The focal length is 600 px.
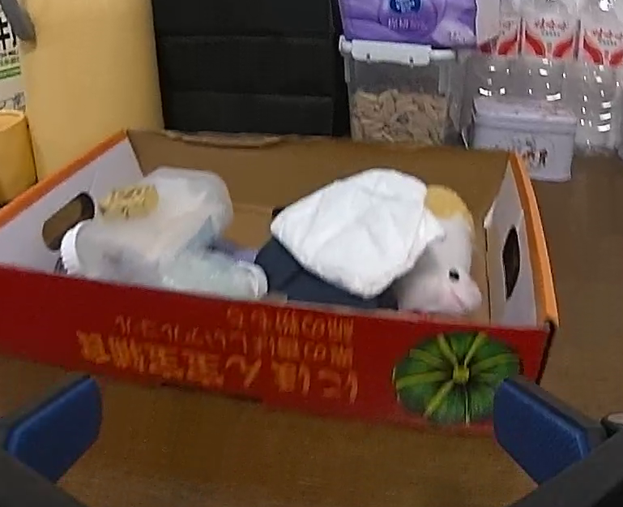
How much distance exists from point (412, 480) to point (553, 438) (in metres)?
0.172

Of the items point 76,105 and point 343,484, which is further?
point 76,105

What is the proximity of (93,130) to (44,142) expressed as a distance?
57 mm

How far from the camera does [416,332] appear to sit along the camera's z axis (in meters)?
0.257

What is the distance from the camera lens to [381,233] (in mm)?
313

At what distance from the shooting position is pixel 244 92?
0.623 meters

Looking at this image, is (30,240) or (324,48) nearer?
(30,240)

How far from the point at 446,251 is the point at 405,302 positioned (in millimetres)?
43

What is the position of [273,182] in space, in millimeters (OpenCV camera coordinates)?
(-31, -58, 490)

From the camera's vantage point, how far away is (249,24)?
1.929ft

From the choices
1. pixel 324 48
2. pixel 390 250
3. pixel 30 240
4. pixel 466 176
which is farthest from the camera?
pixel 324 48

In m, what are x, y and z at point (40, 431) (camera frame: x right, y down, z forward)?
(-0.049, 0.033, 0.099)

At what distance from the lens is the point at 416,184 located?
329mm

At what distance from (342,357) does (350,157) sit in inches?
8.93

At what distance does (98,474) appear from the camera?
264 millimetres

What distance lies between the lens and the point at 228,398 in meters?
0.311

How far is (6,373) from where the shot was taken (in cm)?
32.5

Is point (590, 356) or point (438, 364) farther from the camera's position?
point (590, 356)

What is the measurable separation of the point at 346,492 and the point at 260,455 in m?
0.046

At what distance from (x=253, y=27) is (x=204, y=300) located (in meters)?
0.405

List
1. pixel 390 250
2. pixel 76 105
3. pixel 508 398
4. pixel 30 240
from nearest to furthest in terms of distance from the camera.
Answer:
1. pixel 508 398
2. pixel 390 250
3. pixel 30 240
4. pixel 76 105

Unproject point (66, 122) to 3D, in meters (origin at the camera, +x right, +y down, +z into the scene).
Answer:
(-0.228, -0.121, 0.522)

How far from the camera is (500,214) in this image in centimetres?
42.4
